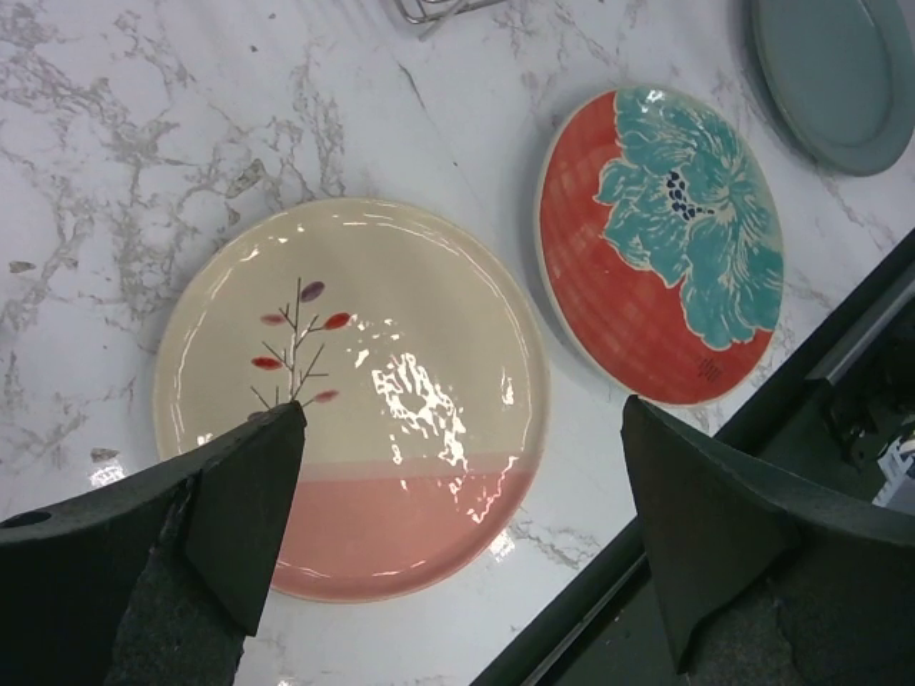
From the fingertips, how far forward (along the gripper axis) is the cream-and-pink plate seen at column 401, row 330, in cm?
12.6
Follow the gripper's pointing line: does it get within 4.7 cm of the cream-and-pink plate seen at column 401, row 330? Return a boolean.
False
